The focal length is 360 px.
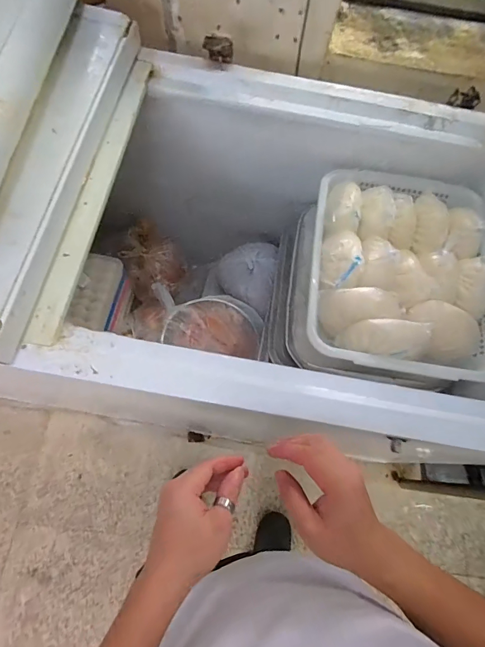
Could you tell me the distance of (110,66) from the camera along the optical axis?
2.046 ft

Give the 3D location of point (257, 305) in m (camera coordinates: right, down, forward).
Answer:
(0.041, -0.050, 0.999)

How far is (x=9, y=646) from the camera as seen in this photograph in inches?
45.97

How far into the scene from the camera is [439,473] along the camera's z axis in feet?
4.20

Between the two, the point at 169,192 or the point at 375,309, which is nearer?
the point at 375,309

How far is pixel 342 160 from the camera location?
97.9 cm

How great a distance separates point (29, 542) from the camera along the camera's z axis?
1277 mm

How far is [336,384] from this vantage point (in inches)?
20.79

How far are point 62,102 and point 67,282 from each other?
29.6 centimetres

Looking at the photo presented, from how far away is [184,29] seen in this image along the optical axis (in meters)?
0.80

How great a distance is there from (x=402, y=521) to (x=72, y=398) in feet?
4.54

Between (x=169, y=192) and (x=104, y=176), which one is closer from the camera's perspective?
(x=104, y=176)

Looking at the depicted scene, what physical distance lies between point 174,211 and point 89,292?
0.39 meters

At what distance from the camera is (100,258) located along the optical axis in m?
1.01

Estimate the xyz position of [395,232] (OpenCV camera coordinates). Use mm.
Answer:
(315, -187, 747)

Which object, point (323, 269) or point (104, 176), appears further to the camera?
point (323, 269)

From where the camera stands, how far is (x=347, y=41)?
84.7 cm

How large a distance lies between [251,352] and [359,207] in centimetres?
42.0

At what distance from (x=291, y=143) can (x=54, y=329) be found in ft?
2.76

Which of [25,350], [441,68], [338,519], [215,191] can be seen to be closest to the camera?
[338,519]

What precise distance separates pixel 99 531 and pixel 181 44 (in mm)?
1520

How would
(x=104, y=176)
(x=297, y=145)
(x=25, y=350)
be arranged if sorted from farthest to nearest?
(x=297, y=145) → (x=104, y=176) → (x=25, y=350)

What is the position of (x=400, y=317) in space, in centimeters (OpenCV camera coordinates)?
(29.2, -1.2, 67.3)
